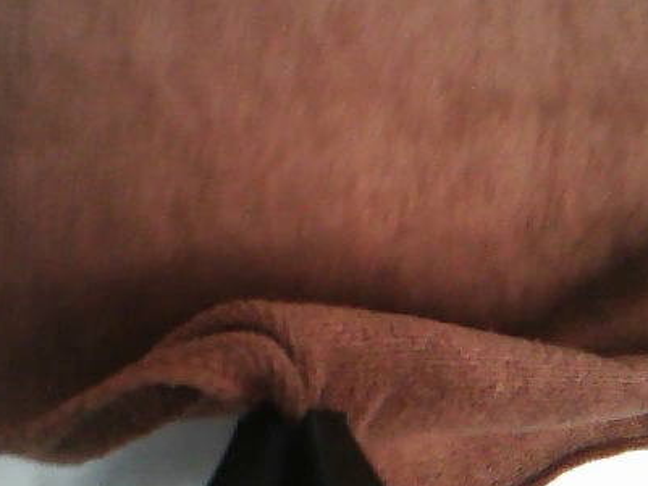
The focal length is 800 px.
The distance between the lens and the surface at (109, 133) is 13.4 centimetres.
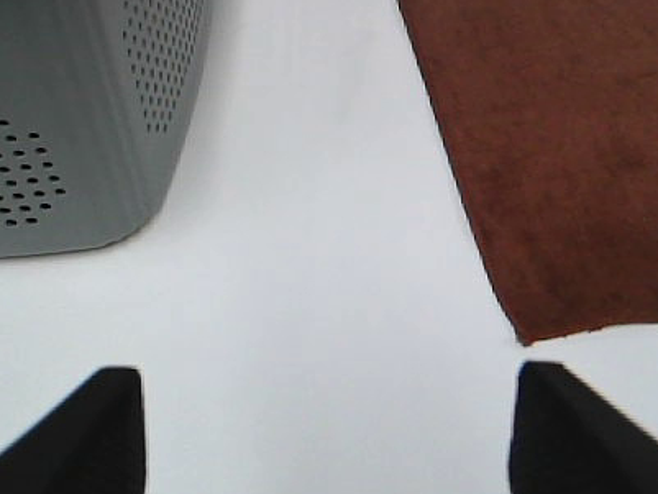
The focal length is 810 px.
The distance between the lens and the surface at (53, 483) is 8.6 centimetres.
